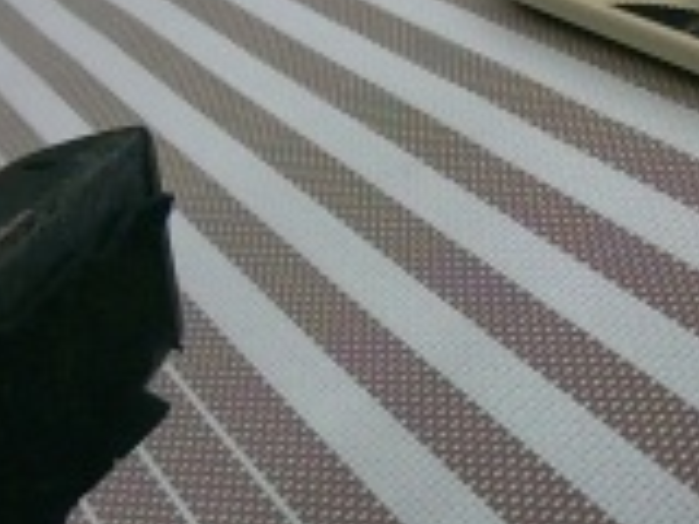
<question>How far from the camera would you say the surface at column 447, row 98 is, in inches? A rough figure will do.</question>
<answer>about 9 in</answer>
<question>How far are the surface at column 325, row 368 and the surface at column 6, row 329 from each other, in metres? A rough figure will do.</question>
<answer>about 0.11 m</answer>
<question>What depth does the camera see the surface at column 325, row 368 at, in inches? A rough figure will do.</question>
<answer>about 7 in</answer>
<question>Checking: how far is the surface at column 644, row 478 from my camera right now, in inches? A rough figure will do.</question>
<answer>about 6 in</answer>
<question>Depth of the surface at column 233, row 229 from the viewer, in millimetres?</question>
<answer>about 217 mm</answer>
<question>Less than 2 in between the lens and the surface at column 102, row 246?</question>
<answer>no</answer>
